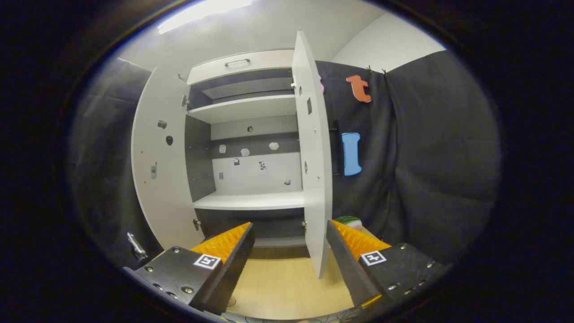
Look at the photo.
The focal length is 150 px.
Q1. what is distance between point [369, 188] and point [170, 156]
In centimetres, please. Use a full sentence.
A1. The segment joining point [369, 188] and point [170, 156] has a length of 116.1 cm.

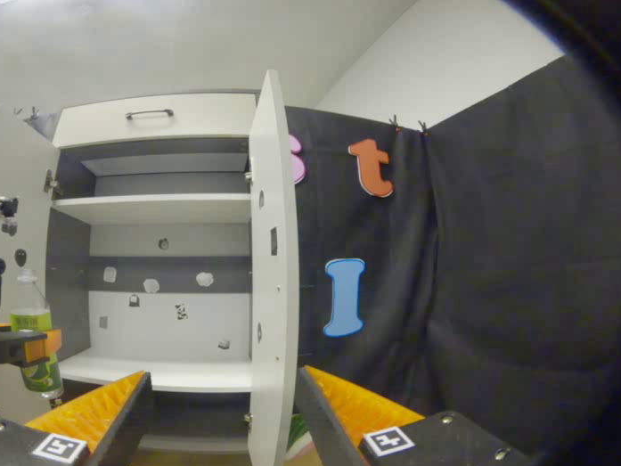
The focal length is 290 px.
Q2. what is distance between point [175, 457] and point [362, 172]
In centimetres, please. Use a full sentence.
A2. The segment joining point [175, 457] and point [362, 172] has a length of 125.6 cm.

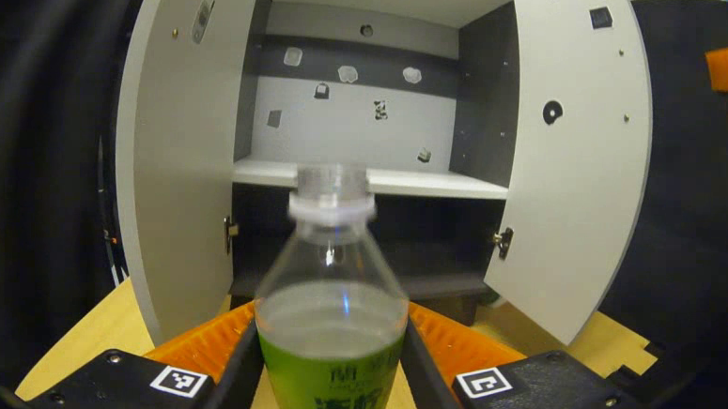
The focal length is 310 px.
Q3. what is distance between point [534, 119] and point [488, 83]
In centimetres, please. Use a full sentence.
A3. The segment joining point [534, 119] and point [488, 83] has a length of 18.3 cm.

